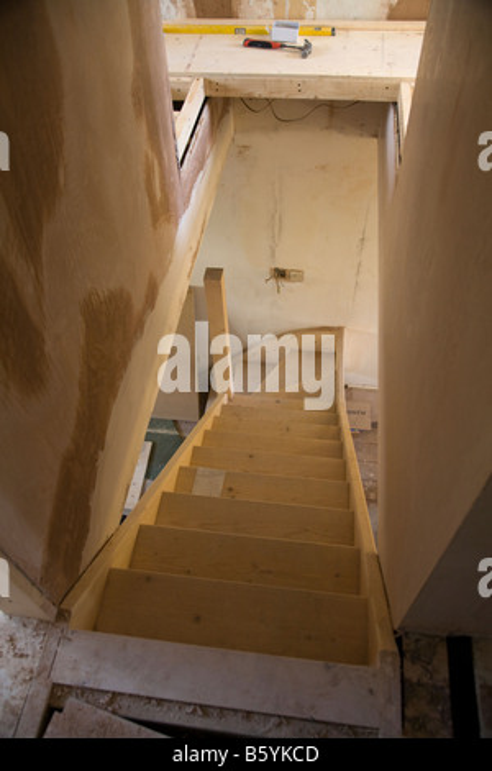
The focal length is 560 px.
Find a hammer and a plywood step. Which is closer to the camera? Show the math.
Hammer: pixel (279, 45), depth ≈ 262.9 cm
Plywood step: pixel (235, 615), depth ≈ 159.0 cm
Compare the depths: 159.0 < 262.9
Closer: plywood step
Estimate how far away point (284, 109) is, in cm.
322.5
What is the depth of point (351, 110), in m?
3.18
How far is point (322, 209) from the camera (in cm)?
375.3
